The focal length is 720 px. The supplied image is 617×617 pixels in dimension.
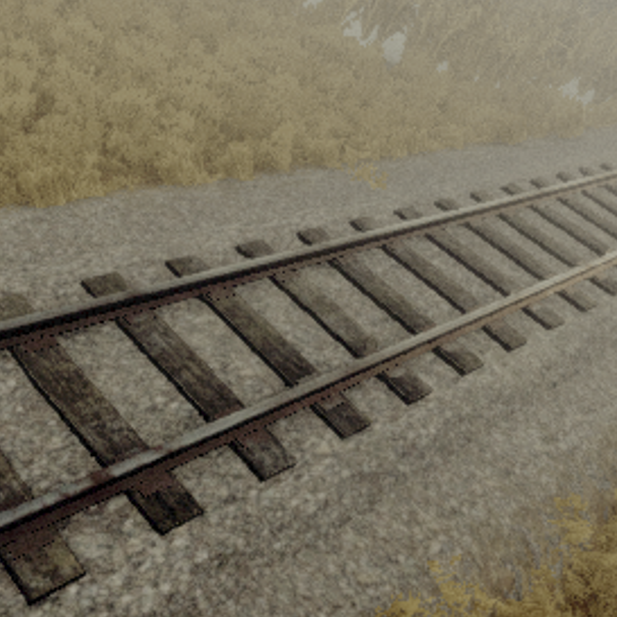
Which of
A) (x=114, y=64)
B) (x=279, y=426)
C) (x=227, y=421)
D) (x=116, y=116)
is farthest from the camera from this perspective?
(x=114, y=64)

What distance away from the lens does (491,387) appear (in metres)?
7.96

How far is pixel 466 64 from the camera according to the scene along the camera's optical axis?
1880 centimetres

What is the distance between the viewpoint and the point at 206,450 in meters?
5.34

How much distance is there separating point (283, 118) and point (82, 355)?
8028 mm

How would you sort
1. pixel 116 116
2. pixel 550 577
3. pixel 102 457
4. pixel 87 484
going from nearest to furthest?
pixel 87 484 < pixel 102 457 < pixel 550 577 < pixel 116 116

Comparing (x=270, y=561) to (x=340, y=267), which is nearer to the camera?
(x=270, y=561)

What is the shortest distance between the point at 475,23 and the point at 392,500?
49.4 feet

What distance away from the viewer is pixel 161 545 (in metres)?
4.57

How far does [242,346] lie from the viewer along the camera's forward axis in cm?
667

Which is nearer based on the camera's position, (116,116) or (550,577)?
(550,577)

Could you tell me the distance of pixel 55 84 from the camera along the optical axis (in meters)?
10.1

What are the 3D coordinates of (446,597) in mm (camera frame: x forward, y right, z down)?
(5578, 1009, 2211)

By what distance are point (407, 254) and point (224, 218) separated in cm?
231

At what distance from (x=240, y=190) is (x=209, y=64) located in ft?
12.7

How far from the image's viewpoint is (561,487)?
7401 millimetres

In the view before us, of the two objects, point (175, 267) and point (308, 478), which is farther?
point (175, 267)

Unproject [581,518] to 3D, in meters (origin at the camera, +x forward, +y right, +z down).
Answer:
(7.31, 2.50, 2.03)

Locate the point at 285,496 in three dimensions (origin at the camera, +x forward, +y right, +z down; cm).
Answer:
(545, -19, 144)

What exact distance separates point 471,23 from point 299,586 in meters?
16.3

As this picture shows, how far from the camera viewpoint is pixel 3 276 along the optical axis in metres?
6.07

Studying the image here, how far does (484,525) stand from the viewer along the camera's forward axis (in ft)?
21.0

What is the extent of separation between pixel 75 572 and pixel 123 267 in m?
3.45
